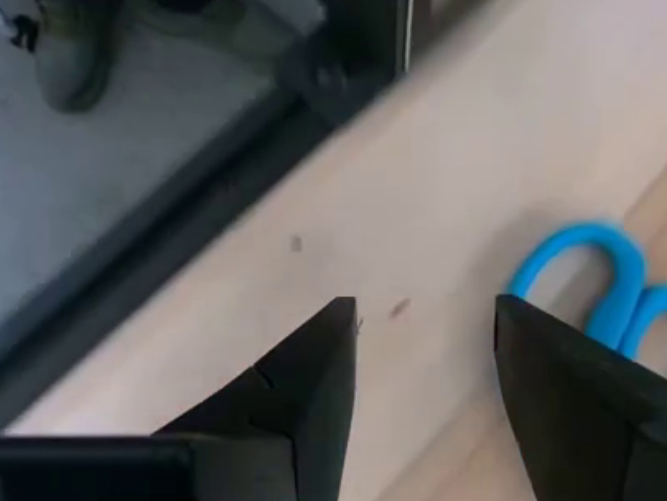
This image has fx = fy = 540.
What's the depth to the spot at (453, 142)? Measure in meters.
0.135 meters
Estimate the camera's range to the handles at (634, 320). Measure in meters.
0.122 meters
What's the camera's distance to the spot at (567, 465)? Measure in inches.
3.0 inches
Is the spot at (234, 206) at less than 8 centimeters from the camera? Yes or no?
no
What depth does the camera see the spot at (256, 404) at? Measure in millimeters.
66 millimeters
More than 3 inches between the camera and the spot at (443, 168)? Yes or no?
yes
